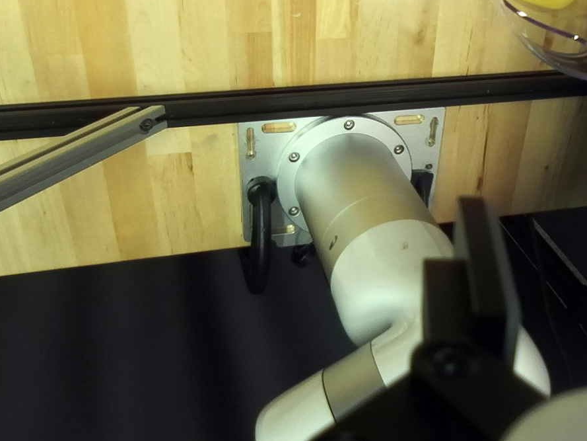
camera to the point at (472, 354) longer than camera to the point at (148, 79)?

no

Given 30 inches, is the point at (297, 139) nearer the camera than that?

yes

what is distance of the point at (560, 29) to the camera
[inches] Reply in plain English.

The camera is separated from the point at (560, 29) by 17.3 inches.

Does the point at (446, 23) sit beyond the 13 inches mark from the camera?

yes

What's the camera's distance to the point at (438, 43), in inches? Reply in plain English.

The estimated depth of the point at (438, 43) from the camera is 23.6 inches.

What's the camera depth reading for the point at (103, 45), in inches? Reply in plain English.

The camera is separated from the point at (103, 45) by 21.8 inches.

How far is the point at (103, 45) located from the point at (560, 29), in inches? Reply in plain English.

From the point at (103, 45) to the point at (560, 29) it is 13.1 inches.

